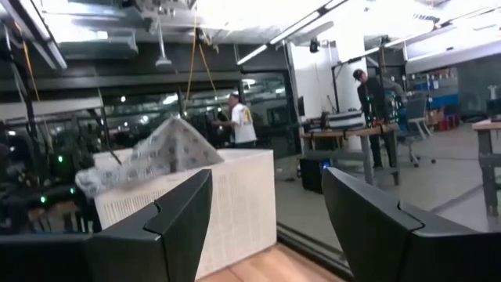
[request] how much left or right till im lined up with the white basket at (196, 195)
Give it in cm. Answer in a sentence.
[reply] Relative to the jaws, the side-to-side position of the white basket at (196, 195) is 2.7 centimeters left.
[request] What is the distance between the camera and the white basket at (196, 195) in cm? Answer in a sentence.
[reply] The camera sees the white basket at (196, 195) at a depth of 8.1 centimeters.
